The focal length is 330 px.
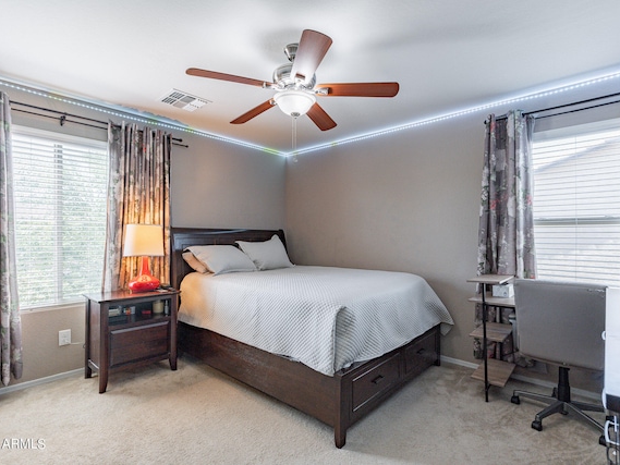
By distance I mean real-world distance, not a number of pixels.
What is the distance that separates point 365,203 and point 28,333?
3451 mm

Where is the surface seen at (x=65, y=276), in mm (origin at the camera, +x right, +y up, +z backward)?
(-2178, -388, -3002)

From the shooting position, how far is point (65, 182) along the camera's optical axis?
118 inches

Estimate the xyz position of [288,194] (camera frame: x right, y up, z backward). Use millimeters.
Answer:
(-321, 569, -4936)

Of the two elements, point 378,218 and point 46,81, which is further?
point 378,218

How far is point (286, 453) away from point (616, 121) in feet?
11.0

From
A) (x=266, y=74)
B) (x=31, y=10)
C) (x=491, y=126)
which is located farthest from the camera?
(x=491, y=126)

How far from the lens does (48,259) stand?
291cm

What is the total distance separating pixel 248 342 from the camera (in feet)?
8.35

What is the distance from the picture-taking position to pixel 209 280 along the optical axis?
310 cm

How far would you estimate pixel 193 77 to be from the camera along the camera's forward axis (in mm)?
2605

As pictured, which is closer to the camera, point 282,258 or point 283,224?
point 282,258

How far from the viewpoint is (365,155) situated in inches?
158

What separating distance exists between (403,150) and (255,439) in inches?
120

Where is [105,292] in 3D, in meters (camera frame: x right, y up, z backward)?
(-1.85, -0.54, -3.03)

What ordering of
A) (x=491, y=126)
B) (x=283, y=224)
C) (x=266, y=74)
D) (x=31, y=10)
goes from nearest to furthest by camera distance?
1. (x=31, y=10)
2. (x=266, y=74)
3. (x=491, y=126)
4. (x=283, y=224)

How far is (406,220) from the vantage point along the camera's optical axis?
364cm

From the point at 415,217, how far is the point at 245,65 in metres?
2.25

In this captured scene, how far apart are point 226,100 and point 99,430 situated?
2.70 meters

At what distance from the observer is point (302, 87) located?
6.83 feet

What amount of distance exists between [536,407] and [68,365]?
152 inches

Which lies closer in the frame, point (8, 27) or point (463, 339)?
point (8, 27)

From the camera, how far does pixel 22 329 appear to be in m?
2.76
